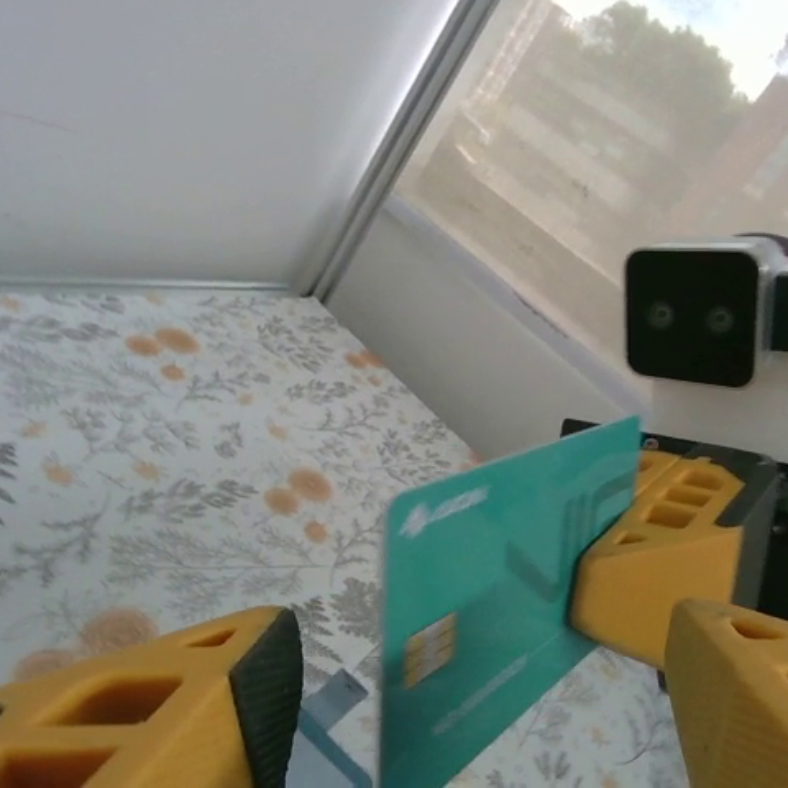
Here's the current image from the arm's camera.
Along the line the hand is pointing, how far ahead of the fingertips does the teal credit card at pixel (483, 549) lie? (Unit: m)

0.013 m.

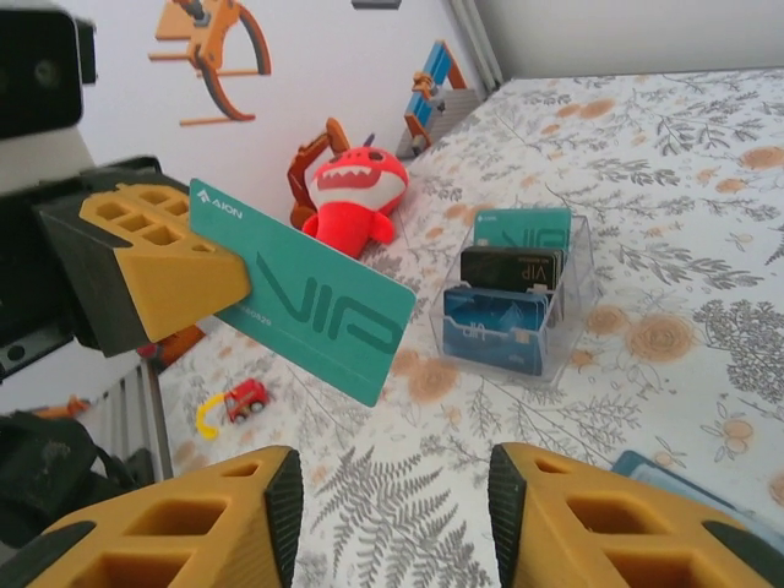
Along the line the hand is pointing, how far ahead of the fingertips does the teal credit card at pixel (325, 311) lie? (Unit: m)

0.072 m.

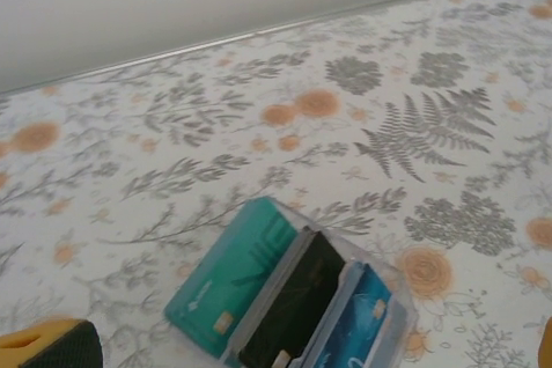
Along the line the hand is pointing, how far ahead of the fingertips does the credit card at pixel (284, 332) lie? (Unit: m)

0.121 m.

